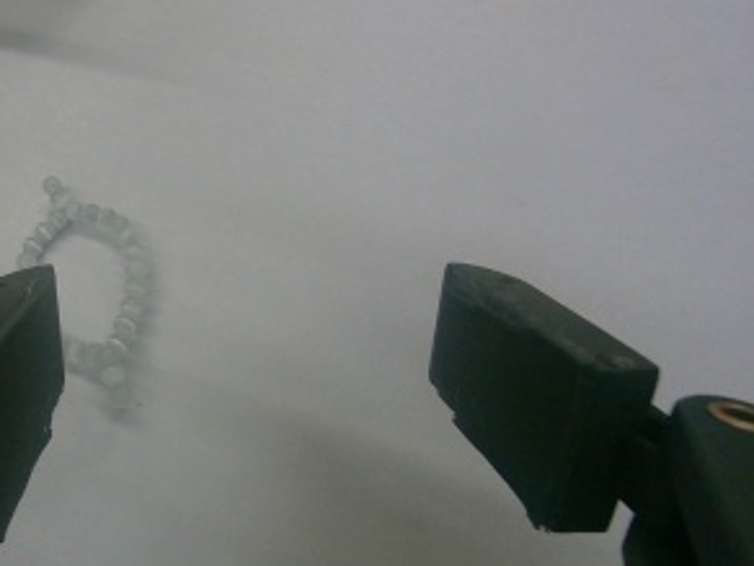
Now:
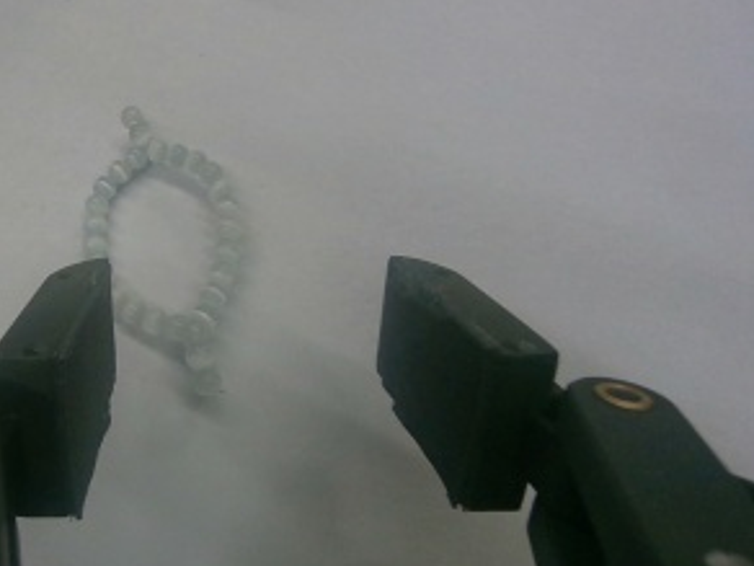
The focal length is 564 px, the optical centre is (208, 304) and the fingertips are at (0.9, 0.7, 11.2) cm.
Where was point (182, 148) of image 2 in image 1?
[95, 207]
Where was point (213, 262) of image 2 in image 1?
[123, 297]
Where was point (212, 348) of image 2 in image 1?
[122, 367]
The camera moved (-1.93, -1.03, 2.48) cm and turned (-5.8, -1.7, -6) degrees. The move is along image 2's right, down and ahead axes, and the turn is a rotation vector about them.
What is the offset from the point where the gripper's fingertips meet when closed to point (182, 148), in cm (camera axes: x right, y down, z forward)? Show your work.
In image 1: (95, 207)
Lens distortion: small
Without the rotation = (95, 207) rotated by (5.8, 1.7, 6) degrees = (124, 137)
Parallax in x = 124 - 182 = -58 px
Pixels from centre = 124 - 208 = -84 px
Depth = (focal length × move right - pixels from centre × move ahead) / parallax = (564 × (-1.93) - (-84) × 2.48) / (-58) = (-1088.52 - (-208.32)) / (-58) = -880.2 / (-58) = 15.2 cm
Right of the camera = (x - centre x) × depth / focal length = (182 - 208) × 15.2 / 564 = -0.7 cm
Down from the camera = (y - centre y) × depth / focal length = (148 - 304) × 15.2 / 564 = -4.2 cm
Offset = (right, down, depth) - fingertips = (-0.7, -4.2, 15.2) - (0.9, 0.7, 11.2) = (-1.6, -4.9, 4.0) cm
Would the fingertips close on that exact spot? no
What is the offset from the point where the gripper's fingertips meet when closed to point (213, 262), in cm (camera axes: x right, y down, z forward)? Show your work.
In image 1: (123, 297)
Lens distortion: small
Without the rotation = (123, 297) rotated by (5.8, 1.7, 6) degrees = (144, 232)
Parallax in x = 144 - 213 = -69 px
Pixels from centre = 144 - 208 = -64 px
Depth = (focal length × move right - pixels from centre × move ahead) / parallax = (564 × (-1.93) - (-64) × 2.48) / (-69) = (-1088.52 - (-158.72)) / (-69) = -929.8 / (-69) = 13.5 cm
Right of the camera = (x - centre x) × depth / focal length = (213 - 208) × 13.5 / 564 = 0.1 cm
Down from the camera = (y - centre y) × depth / focal length = (262 - 304) × 13.5 / 564 = -1.0 cm
Offset = (right, down, depth) - fingertips = (0.1, -1.0, 13.5) - (0.9, 0.7, 11.2) = (-0.8, -1.7, 2.3) cm
Would the fingertips close on that exact spot? no
